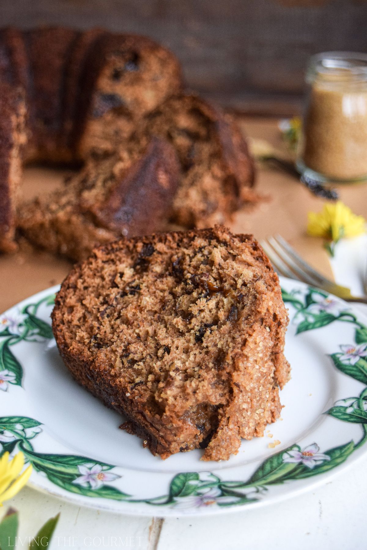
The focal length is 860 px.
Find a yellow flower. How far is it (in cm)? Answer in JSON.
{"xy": [291, 131], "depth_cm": 63.7}
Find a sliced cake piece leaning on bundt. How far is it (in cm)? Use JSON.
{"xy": [178, 337], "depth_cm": 33.8}
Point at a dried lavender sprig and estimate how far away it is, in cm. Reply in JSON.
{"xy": [319, 188], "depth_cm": 55.2}
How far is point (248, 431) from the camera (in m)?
0.326
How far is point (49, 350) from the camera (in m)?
0.370
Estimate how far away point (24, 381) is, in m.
0.350
